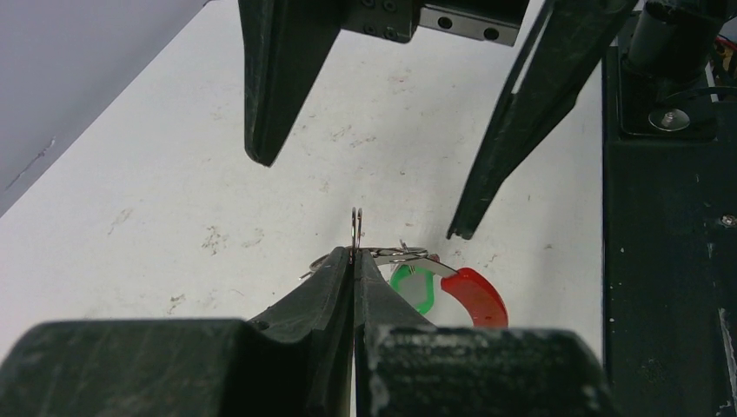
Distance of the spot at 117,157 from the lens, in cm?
about 51.6 centimetres
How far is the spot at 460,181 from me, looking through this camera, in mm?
about 356 millimetres
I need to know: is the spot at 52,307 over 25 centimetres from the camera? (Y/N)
Y
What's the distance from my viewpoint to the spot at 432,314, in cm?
about 29.0 centimetres
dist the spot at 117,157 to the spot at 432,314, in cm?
about 48.1 centimetres
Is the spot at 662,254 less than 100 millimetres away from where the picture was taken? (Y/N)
N
